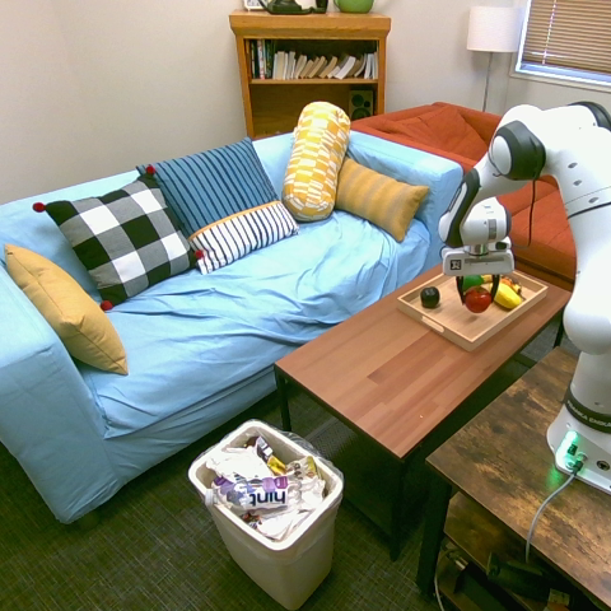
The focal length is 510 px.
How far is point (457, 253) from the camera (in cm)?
141.0
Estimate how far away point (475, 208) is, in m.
1.15
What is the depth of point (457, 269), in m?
1.43
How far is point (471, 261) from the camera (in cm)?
142.0
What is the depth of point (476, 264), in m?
1.42
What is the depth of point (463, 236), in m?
1.24
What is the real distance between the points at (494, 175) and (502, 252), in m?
0.36
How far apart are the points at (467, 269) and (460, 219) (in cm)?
26.4
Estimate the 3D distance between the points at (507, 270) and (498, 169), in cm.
42.3
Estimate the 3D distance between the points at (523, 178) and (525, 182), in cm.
1.8
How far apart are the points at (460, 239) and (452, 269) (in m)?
0.20
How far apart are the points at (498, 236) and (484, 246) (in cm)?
10.7
